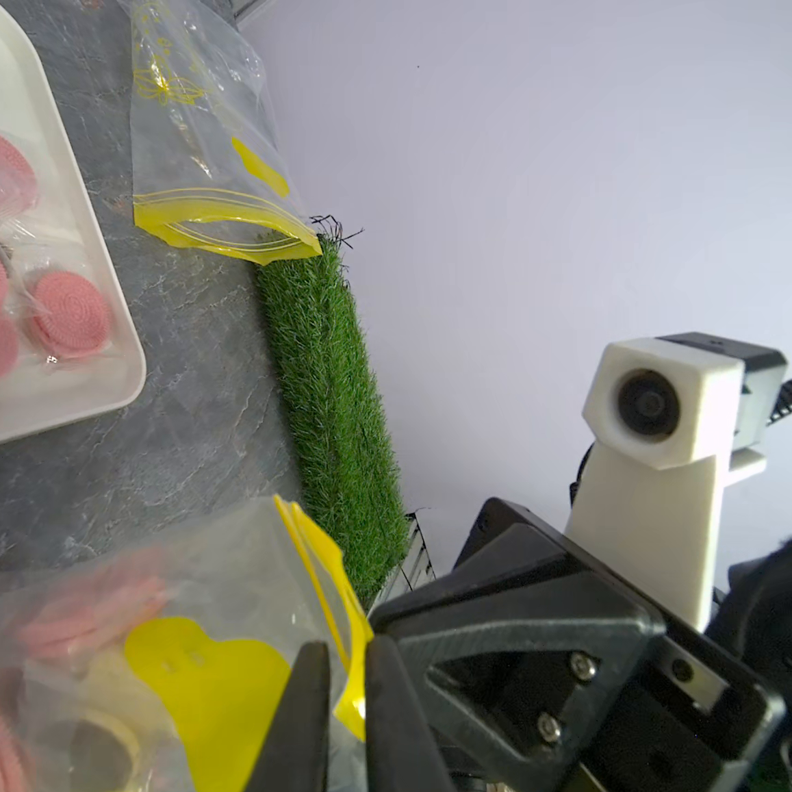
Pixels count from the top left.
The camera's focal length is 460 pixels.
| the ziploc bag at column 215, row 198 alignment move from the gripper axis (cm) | left by 9; up by 6 |
